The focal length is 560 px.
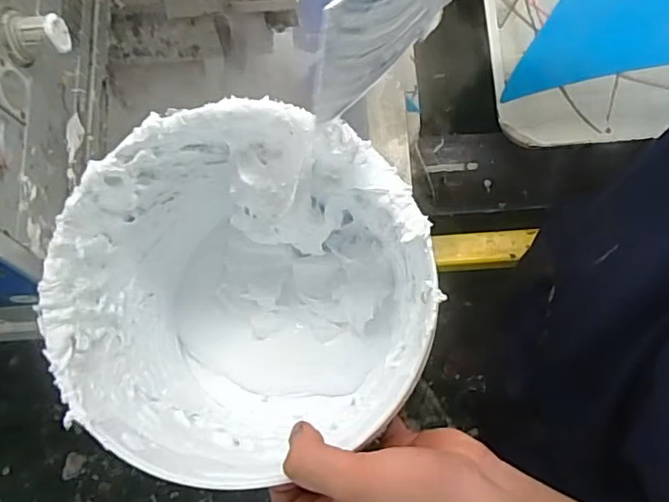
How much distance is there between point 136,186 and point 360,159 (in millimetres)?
138

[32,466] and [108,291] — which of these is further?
[32,466]

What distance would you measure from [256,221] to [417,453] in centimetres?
20.5

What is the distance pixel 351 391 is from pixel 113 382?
0.669 ft

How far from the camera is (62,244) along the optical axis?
326 mm

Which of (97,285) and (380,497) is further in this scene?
(97,285)

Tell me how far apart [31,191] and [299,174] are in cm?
15.3

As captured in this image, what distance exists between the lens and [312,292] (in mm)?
474

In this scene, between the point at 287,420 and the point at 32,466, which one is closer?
the point at 287,420

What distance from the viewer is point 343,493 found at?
0.908 feet

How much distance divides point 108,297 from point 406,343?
0.193 m

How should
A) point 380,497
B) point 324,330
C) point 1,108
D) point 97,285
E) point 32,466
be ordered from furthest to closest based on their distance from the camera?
point 32,466, point 324,330, point 97,285, point 1,108, point 380,497

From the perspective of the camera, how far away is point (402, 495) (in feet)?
0.897

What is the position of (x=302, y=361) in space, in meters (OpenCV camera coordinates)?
(-0.026, 0.094, 0.483)

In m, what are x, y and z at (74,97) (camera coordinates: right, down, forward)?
(-0.173, -0.102, 0.396)

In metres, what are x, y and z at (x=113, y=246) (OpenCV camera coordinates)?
(-0.139, -0.002, 0.371)

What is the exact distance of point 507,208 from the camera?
0.779 meters

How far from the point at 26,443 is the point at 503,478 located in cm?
141.2

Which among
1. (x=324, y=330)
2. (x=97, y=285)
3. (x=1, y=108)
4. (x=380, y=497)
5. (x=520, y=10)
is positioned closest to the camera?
(x=380, y=497)

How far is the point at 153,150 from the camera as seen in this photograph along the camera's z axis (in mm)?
338

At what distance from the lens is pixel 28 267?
1.084 feet

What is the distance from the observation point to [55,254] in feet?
1.066

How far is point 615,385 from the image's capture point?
0.300m
